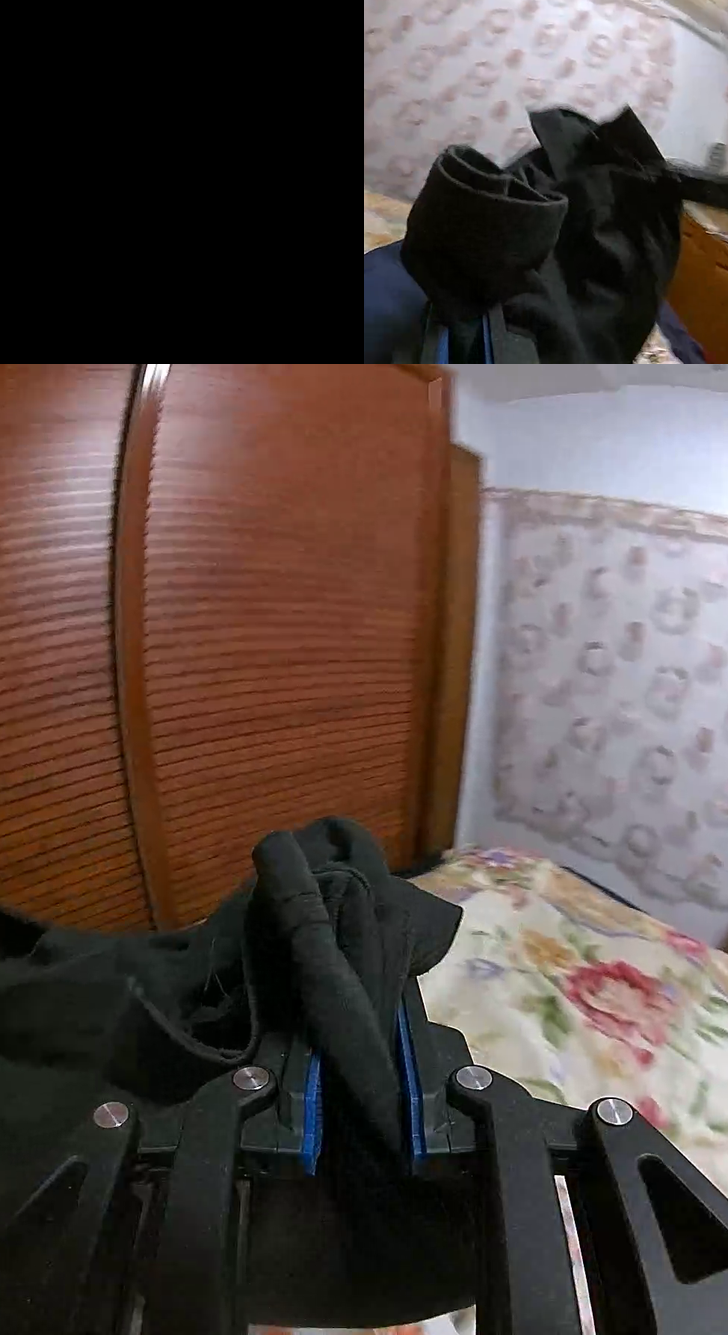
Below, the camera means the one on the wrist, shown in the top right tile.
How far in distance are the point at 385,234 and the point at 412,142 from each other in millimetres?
950

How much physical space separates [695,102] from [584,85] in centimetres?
80.6

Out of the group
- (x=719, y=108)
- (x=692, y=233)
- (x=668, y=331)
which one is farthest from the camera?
(x=719, y=108)

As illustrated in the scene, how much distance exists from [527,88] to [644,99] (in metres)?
0.723

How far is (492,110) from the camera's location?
189.5cm

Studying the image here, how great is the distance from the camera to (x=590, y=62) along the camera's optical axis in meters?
1.952

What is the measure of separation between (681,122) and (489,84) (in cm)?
123.8

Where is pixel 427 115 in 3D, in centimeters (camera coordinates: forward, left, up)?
(180.0, 61.1, 36.2)

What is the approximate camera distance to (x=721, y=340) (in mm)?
1419

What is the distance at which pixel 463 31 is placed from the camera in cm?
173.1

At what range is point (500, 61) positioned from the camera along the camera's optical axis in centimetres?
183.1

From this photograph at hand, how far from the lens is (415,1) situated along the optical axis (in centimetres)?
161.0

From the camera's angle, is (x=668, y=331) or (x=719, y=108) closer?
(x=668, y=331)

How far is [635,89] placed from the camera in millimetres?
2059

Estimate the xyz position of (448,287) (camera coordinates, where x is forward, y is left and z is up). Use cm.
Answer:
(10.5, 3.0, -3.3)

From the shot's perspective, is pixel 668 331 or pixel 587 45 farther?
pixel 587 45

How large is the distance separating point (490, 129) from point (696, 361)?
149.3 cm

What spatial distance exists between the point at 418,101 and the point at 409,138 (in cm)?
21.0

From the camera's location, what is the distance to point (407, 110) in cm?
176.3

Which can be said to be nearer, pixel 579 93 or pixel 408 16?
pixel 408 16

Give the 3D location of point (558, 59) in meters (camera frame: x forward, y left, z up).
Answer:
(1.908, -0.089, 0.671)

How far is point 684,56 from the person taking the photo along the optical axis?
2089 millimetres

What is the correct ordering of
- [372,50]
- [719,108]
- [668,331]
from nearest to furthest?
[668,331], [372,50], [719,108]
